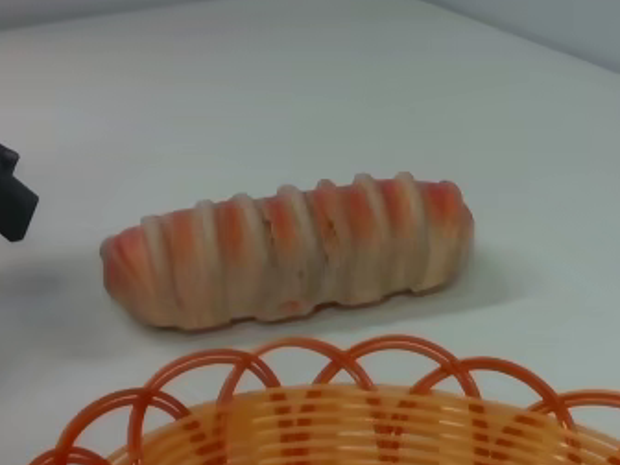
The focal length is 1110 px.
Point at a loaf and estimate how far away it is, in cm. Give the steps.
Pixel: (207, 266)
Edge pixels: (106, 284), (471, 220)
Size in the image = √((471 − 106)² + (284 − 220)²) = 371 px
Actual size ≈ 14.4 cm
Depth = focal length × actual size / size in the image = 1110 × 14.4 / 371 = 43.1 cm
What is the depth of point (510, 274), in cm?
46.4
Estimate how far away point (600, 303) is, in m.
0.44
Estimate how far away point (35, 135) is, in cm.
63.6
